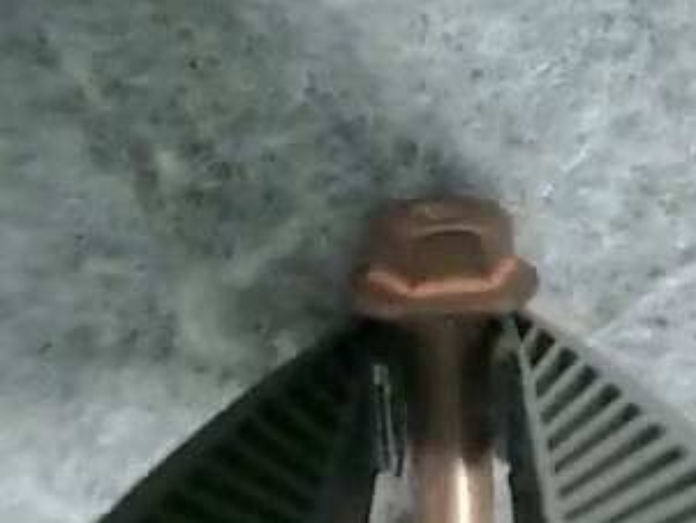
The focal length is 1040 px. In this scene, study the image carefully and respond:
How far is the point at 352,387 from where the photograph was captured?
0.364 ft

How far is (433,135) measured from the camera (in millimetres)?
116

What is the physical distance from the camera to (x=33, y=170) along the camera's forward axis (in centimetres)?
11.9

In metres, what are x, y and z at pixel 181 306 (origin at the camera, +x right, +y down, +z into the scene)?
(-0.018, 0.005, 0.121)

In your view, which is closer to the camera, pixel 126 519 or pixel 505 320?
pixel 126 519

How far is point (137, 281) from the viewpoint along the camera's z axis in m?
0.12

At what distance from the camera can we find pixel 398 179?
118mm

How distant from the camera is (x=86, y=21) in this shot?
11.5cm

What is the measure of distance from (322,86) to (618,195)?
3.6 centimetres

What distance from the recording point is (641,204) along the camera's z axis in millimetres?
117

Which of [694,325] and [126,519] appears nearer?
[126,519]

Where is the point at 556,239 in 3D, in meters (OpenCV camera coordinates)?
(0.024, -0.002, 0.118)

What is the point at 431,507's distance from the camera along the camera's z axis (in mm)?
121

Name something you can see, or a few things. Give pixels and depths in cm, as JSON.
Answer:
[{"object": "copper bolt", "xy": [440, 262], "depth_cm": 11.2}]

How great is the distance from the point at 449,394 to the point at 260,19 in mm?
46

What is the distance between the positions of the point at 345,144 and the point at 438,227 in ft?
0.05

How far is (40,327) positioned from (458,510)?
5.1cm
